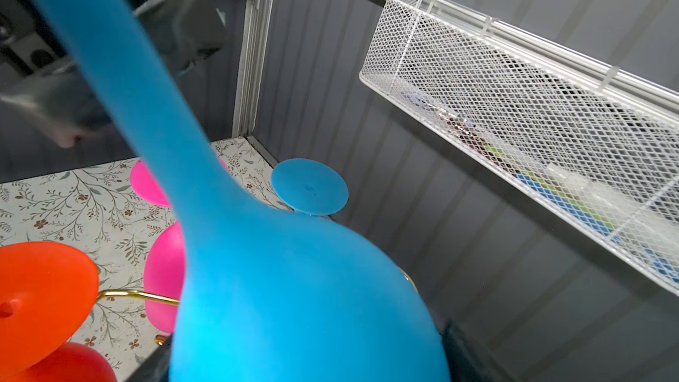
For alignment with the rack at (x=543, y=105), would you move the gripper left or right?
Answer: The answer is right.
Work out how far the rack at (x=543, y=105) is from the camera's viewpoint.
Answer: Roughly 33.8cm from the viewpoint.
